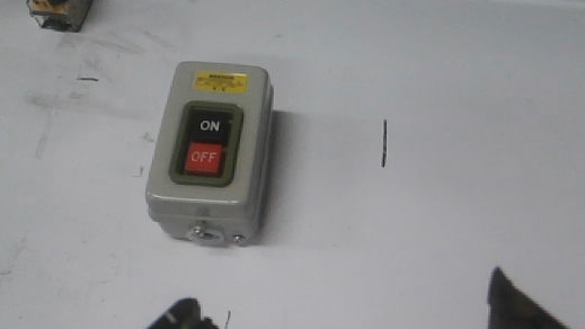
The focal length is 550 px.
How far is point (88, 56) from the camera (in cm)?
39.5
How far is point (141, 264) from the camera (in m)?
0.323
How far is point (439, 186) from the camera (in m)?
0.358
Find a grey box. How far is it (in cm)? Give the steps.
Position in the image: (210, 154)
Edges: (199, 242), (218, 63)
Apparent size = √((218 − 199)² + (242 − 63)²) = 180 px
Actual size ≈ 10.7 cm
Distance from the camera = focal length × actual size / apparent size = 550 × 10.7 / 180 = 32.7 cm
